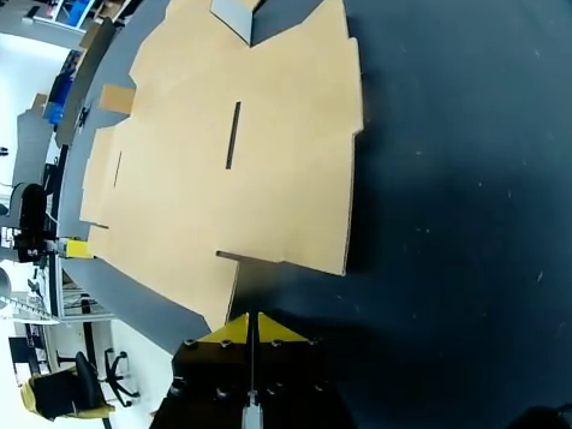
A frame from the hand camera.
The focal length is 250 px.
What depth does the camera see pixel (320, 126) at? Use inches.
About 4.2 inches

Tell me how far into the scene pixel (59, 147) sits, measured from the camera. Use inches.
About 43.6 inches

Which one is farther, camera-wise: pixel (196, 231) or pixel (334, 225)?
Pixel (196, 231)

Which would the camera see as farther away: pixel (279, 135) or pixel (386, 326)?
Pixel (279, 135)

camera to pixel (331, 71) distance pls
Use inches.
About 4.1 inches

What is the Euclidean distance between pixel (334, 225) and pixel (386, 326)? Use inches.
About 1.8 inches

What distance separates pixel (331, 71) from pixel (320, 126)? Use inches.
About 1.1 inches

